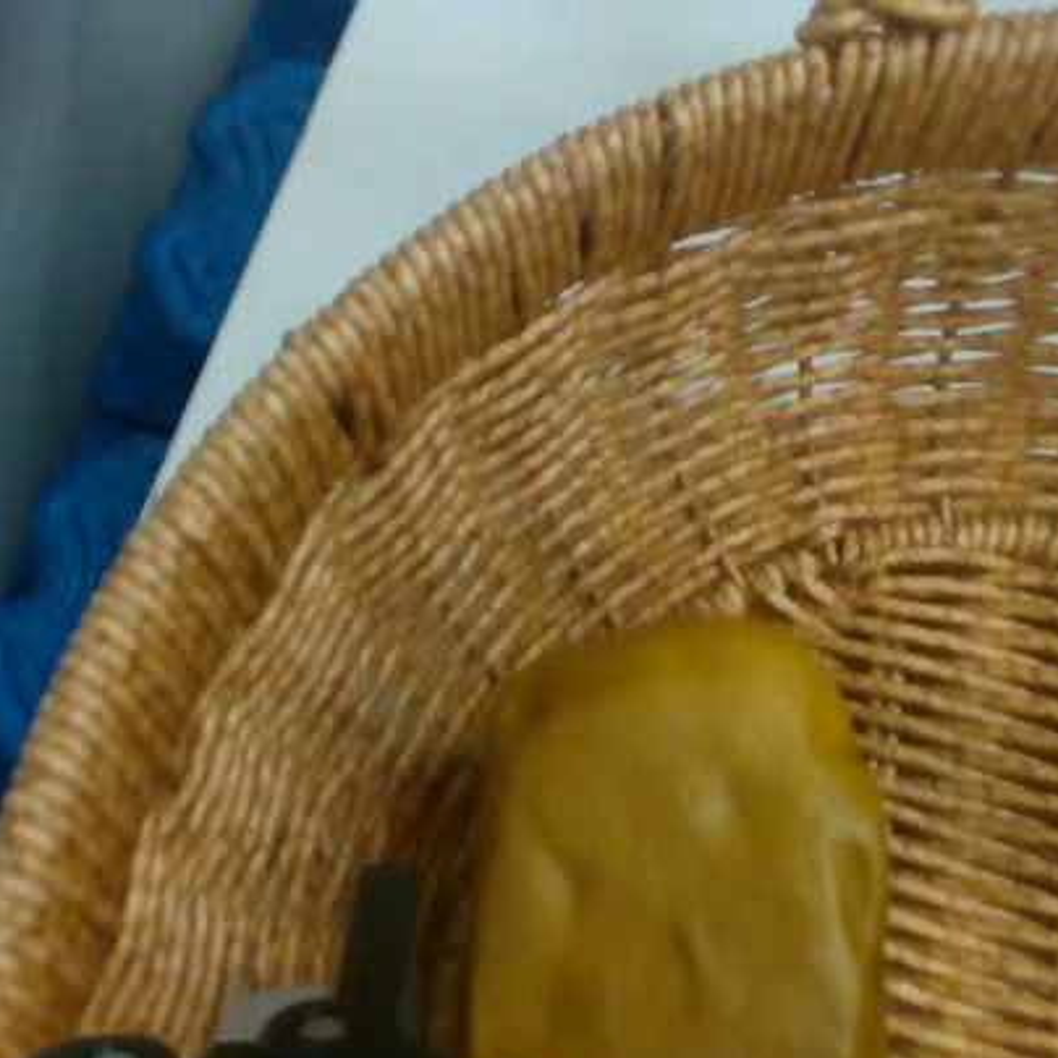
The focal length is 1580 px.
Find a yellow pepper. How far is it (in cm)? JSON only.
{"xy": [682, 894], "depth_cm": 19.6}
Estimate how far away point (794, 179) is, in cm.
22.6
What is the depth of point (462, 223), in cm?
21.2
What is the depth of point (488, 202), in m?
0.21
